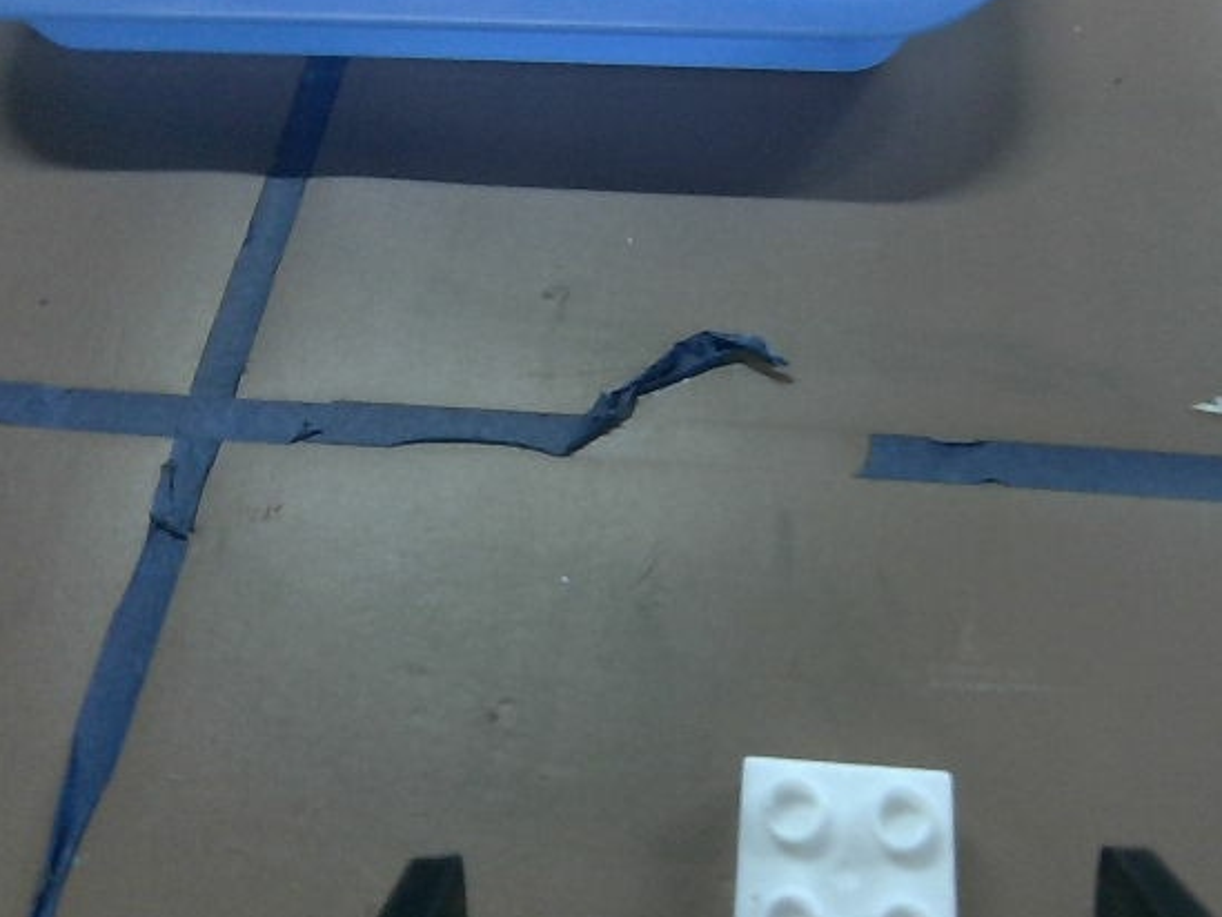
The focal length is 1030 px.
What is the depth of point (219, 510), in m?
0.204
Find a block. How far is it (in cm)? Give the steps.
Pixel: (844, 893)
Endpoints: (737, 870), (953, 887)
Size in pixels = sqrt((953 - 737)^2 + (887 - 870)^2) = 217 px
Physical size: about 3.1 cm
Depth = focal length * physical size / size in pixels = 1030 * 3.1 / 217 = 14.7 cm
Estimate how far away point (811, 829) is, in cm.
15.2
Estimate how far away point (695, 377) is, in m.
0.213
